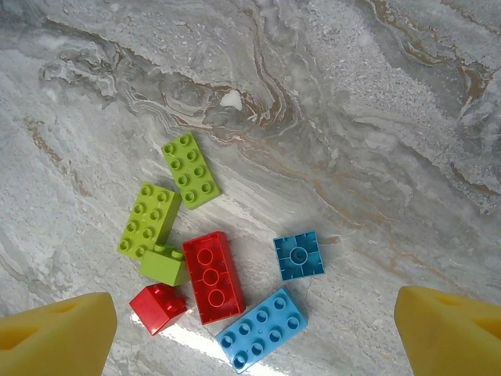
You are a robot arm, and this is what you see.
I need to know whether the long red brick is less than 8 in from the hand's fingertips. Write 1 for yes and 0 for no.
1

